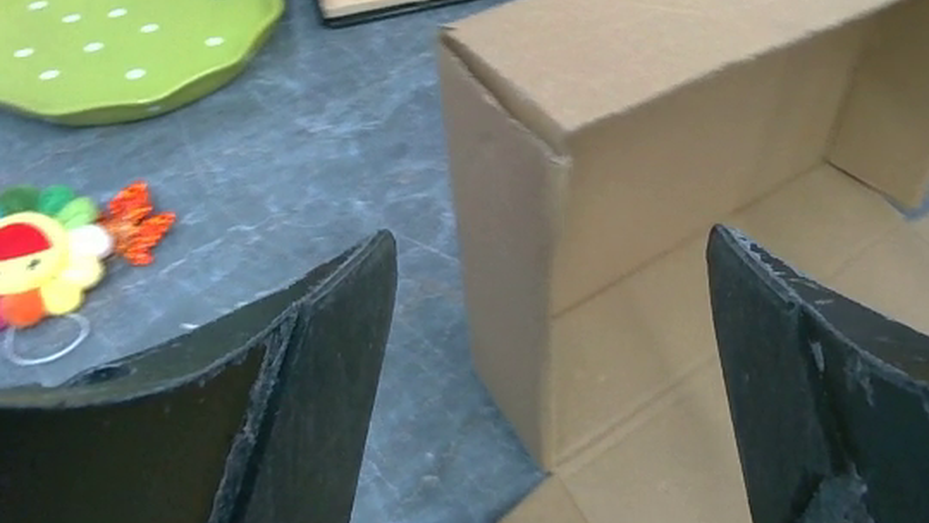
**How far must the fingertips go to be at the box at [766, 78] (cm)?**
Looks like 20.3 centimeters.

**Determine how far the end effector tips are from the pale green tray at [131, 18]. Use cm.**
About 40.9 centimeters.

